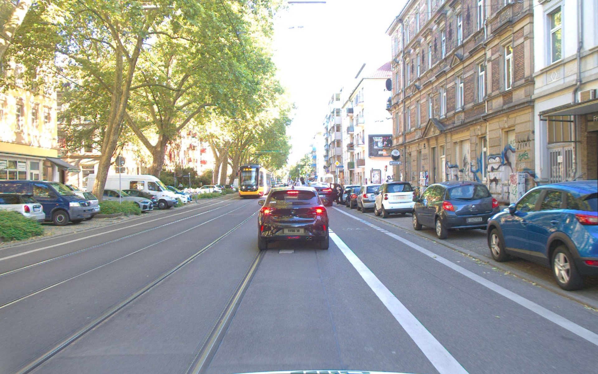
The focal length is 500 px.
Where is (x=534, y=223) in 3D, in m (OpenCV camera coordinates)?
(3.92, 0.64, 8.54)

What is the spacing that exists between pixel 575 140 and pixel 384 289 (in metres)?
13.7

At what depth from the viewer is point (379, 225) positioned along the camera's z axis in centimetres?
1897

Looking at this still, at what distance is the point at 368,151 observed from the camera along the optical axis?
215 ft

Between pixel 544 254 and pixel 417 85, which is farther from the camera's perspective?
pixel 417 85

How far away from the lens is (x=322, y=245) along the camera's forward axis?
1185 cm

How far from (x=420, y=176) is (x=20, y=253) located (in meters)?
30.0

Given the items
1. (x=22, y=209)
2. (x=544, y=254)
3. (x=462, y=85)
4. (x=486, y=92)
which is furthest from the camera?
(x=462, y=85)

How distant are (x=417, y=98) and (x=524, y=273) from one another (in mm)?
32522

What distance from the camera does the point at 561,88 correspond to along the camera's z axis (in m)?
18.8

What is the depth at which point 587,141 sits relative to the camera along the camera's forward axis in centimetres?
1765

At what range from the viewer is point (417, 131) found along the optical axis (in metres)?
40.0

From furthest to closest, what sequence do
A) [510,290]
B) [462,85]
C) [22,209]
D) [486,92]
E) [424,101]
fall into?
[424,101], [462,85], [486,92], [22,209], [510,290]

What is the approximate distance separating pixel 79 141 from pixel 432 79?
125 feet

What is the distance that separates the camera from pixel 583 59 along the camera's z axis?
17853 millimetres

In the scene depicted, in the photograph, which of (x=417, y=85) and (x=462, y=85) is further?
(x=417, y=85)

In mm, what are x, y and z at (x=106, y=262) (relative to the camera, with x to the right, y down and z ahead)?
(-4105, 1547, 10434)

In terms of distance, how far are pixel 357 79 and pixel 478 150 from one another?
5260cm

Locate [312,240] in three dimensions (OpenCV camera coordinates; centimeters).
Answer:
(20, 123, 1155)

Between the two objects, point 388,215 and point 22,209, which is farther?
point 388,215

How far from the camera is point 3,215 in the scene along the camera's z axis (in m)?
17.3

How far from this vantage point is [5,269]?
32.4 ft

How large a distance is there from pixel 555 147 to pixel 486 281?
14.1 m
